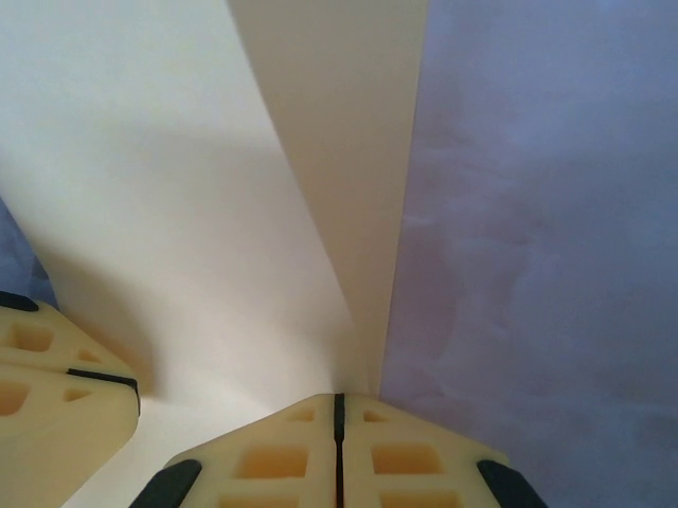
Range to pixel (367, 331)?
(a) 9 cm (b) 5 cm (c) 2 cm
(a) 9 cm
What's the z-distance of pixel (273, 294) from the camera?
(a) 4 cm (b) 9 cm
(b) 9 cm
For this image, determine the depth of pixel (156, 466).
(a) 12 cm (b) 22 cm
(a) 12 cm
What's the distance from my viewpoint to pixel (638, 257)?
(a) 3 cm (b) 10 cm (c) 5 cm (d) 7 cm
(d) 7 cm
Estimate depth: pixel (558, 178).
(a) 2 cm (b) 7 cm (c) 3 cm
(b) 7 cm
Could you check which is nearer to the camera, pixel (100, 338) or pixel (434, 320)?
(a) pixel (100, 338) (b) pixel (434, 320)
(b) pixel (434, 320)
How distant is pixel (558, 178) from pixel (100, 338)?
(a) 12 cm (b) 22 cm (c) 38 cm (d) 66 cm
(a) 12 cm
